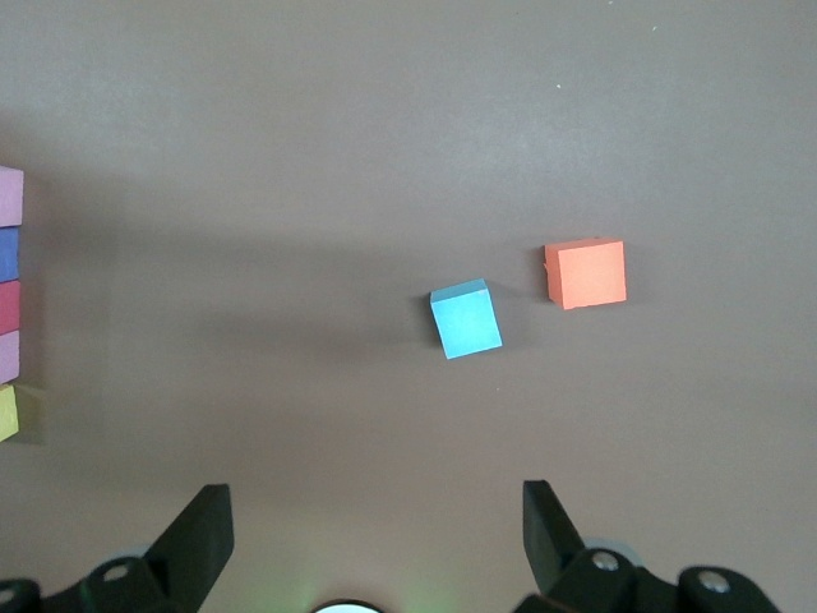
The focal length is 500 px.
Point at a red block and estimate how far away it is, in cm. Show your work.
Pixel: (9, 290)
Endpoints: (10, 281), (10, 331)
Size in pixels = 331 - 281 = 50 px
Real size ~ 5.8 cm
Distance from the camera = focal length * real size / size in pixels = 500 * 5.8 / 50 = 58.0 cm
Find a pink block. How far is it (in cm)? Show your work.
Pixel: (9, 178)
Endpoints: (11, 169), (11, 225)
Size in pixels = 225 - 169 = 56 px
Real size ~ 6.0 cm
Distance from the camera = focal length * real size / size in pixels = 500 * 6.0 / 56 = 53.6 cm
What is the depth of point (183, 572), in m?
0.117
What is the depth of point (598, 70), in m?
0.481
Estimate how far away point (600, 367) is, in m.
0.550
